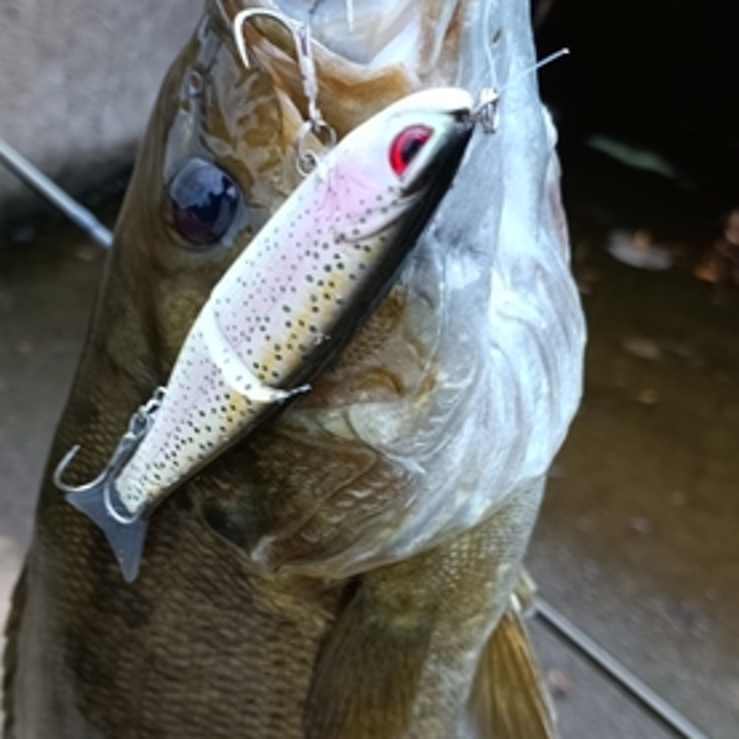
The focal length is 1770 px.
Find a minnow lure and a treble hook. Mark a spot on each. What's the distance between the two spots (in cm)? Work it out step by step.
Minnow lure: at (284, 308), depth ≈ 37.4 cm
Treble hook: at (305, 76), depth ≈ 38.1 cm
Offset across the image ≈ 5.1 cm
Depth offset = 38.1 - 37.4 = 0.7 cm
Straight-line distance = √(offset across the image² + depth offset²) = √(5.1² + 0.7²) = 5.1 cm
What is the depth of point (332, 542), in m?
0.449
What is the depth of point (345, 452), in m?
0.423
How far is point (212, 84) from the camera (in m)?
0.407
